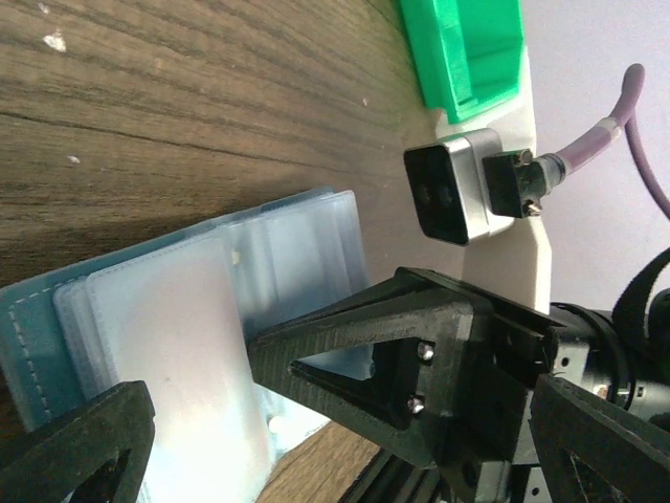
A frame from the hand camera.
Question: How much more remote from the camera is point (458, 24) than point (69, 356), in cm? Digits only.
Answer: 22.2

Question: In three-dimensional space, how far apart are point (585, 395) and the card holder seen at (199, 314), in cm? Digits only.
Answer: 10.3

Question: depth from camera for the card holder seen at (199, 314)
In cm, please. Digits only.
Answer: 12.6

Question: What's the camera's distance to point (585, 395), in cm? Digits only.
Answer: 7.9

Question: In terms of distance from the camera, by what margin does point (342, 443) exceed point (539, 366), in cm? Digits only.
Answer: 9.0

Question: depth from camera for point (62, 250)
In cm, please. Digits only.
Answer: 10.5

